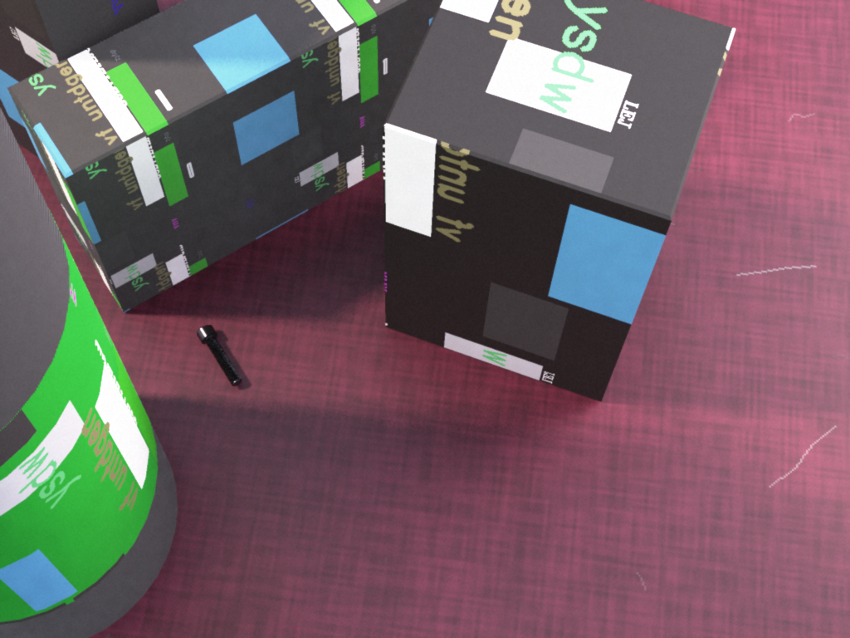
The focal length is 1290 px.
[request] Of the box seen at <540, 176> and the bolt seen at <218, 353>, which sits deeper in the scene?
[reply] bolt
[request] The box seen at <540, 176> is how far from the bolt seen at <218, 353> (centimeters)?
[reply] 15.4
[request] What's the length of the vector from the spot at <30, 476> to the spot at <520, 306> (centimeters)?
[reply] 16.5
